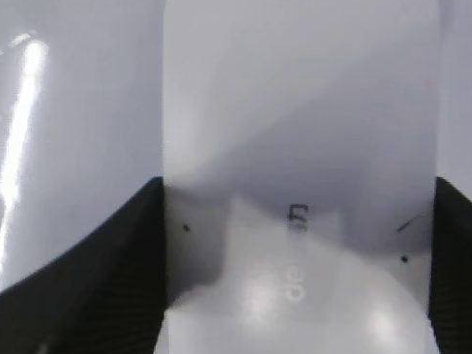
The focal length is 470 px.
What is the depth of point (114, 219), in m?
0.094
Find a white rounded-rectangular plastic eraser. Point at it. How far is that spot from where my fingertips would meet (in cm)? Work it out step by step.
Where the fingertips would meet: pixel (295, 207), depth ≈ 12.1 cm
White rounded-rectangular plastic eraser: pixel (301, 73), depth ≈ 10.2 cm
Forward = object depth - fingertip depth = 10.2 - 12.1 = -1.9 cm
Right of the fingertips ≈ 0.1 cm
Down from the fingertips ≈ -3.3 cm
Total distance = sqrt(forward^2 + right^2 + down^2) = sqrt((-1.9)^2 + 0.1^2 + (-3.3)^2) = 3.8 cm
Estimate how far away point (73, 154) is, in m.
0.263
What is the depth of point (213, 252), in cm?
10.7
